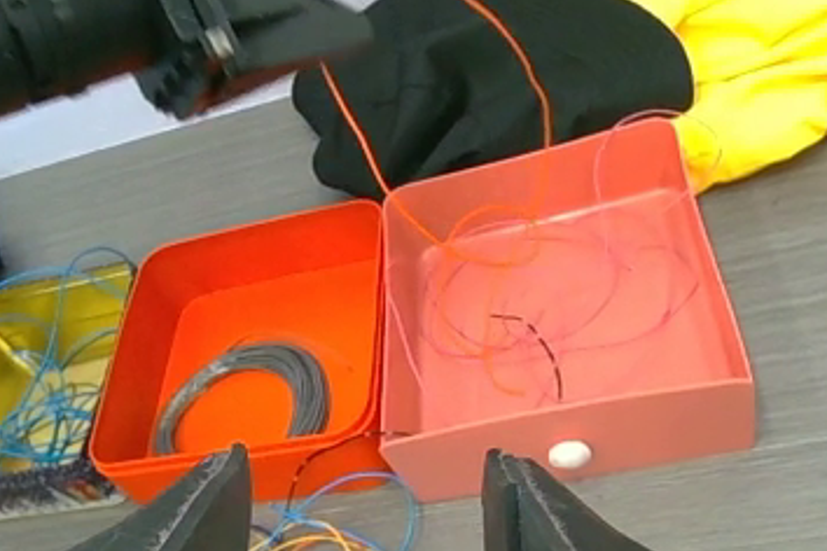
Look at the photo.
fingertip plane to the pink box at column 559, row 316 - 11.9 in
the pink box left or right of hand - right
